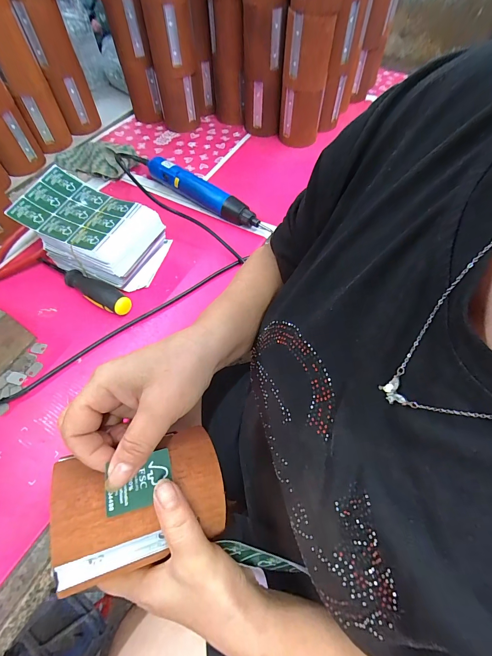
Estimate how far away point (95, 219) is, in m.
0.39
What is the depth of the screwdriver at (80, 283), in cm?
43.3
